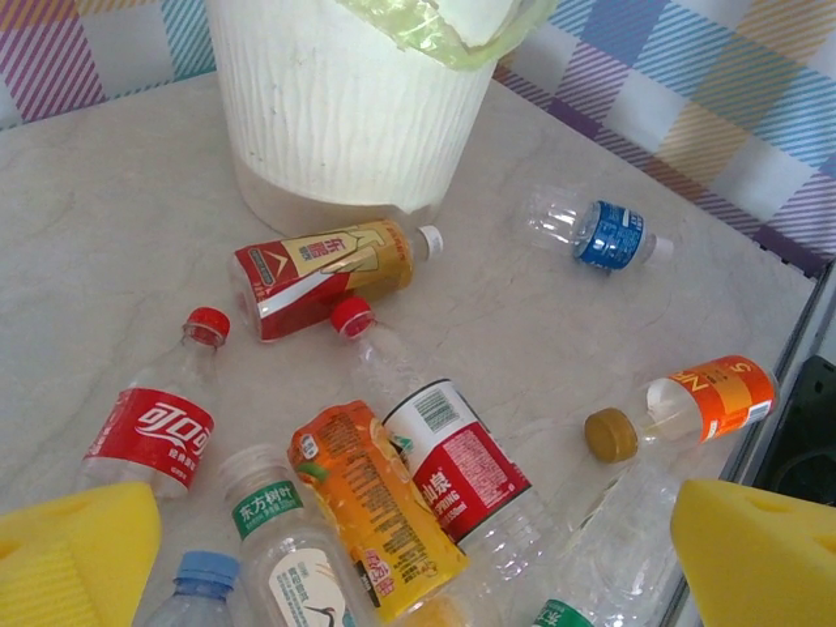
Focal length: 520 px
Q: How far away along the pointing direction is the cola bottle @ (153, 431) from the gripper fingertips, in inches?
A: 6.7 in
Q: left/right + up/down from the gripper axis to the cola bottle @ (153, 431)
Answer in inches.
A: left 5.9 in; down 4.7 in
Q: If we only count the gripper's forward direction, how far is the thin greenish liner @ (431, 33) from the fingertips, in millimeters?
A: 287 mm
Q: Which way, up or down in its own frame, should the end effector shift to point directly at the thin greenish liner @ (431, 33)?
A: up
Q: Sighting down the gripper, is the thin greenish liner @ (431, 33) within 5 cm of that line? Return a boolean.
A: false
